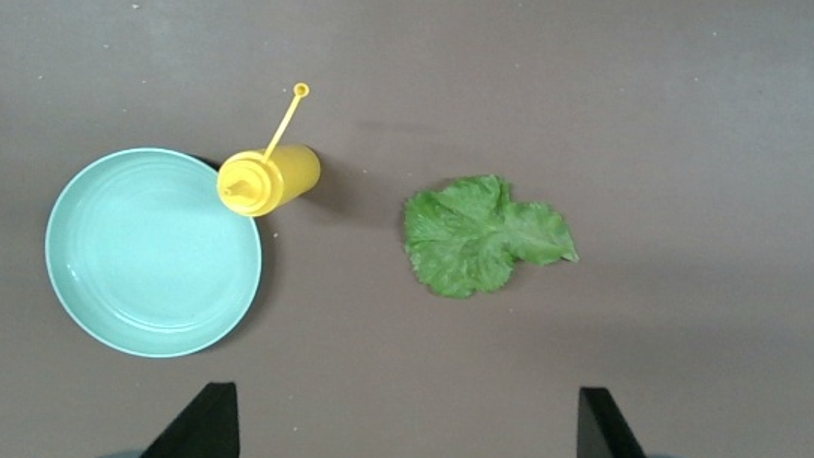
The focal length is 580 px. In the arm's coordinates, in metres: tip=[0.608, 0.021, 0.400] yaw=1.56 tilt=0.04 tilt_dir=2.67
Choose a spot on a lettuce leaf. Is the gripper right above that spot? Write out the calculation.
Lettuce leaf: at (485, 235)
Going straight down, the gripper lands at: (428, 220)
Error right in the picture ≈ 0.054 m
Error up in the picture ≈ -0.016 m
Picture right, in the arm's axes = (cos(yaw), sin(yaw)) = (cos(1.56), sin(1.56)) = (0.011, 1.000)
Picture up, in the arm's axes = (-sin(yaw), cos(yaw)) = (-1.000, 0.011)
Move = error right * picture right + error up * picture up = 0.054 * (0.011, 1.000) + (-0.016) * (-1.000, 0.011) = (0.017, 0.054) m
Target = tip + move = (0.608, 0.021) + (0.017, 0.054) = (0.625, 0.075) m
Length of the move = sqrt(0.017^2 + 0.054^2) = 0.057 m
Lined up (within 0.02 m)? 0.057 >= 0.02, so no
